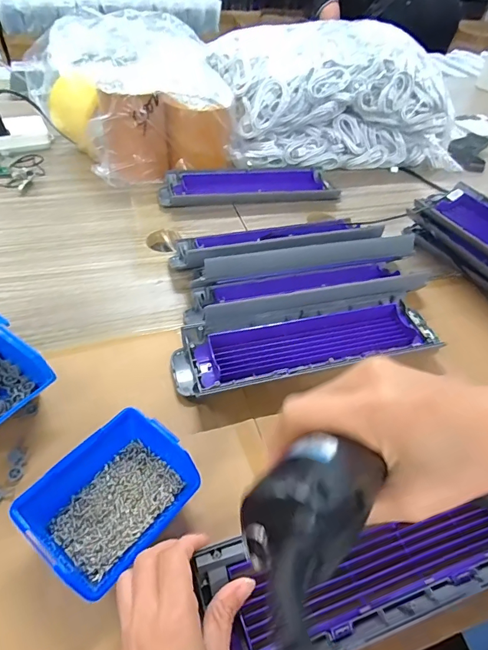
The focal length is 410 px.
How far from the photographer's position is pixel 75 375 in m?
0.397

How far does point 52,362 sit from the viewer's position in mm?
406

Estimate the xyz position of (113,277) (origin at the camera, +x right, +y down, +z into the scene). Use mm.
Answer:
(-166, -61, 518)

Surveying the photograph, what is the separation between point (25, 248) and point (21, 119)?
0.330 meters

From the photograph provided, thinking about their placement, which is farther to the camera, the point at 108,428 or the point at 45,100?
the point at 45,100

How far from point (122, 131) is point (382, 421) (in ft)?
1.967

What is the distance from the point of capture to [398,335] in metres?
0.459

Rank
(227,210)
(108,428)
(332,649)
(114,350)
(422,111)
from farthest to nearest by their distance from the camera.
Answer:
(422,111) > (227,210) > (114,350) > (108,428) > (332,649)

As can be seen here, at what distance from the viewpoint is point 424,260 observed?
592 millimetres

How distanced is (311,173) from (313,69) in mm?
163

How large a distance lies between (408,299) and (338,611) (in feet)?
1.185

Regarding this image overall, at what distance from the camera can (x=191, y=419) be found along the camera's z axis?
0.378m

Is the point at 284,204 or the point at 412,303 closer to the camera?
the point at 412,303

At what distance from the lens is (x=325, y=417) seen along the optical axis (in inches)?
6.97

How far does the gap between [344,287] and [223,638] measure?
1.129ft

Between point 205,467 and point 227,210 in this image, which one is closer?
point 205,467

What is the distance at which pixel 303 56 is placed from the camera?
0.702 m

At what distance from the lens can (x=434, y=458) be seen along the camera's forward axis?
0.177 m

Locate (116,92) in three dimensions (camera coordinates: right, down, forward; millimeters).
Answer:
(-182, -334, 583)

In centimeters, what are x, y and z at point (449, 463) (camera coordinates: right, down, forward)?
(9.0, 6.1, 17.7)

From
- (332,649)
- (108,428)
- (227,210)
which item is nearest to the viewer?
(332,649)

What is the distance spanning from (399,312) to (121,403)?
1.063 ft

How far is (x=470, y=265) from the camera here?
533mm
